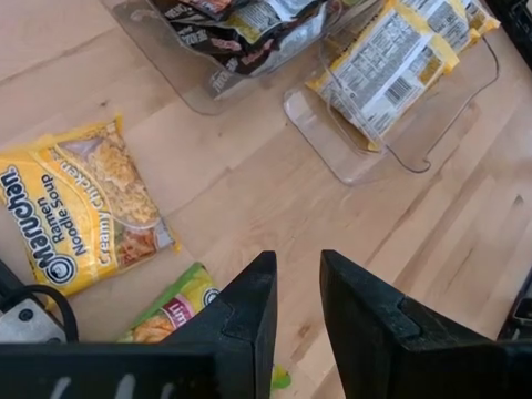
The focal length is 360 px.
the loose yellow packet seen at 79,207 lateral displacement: left by 163 millimeters
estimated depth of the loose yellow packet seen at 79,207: 286 millimeters
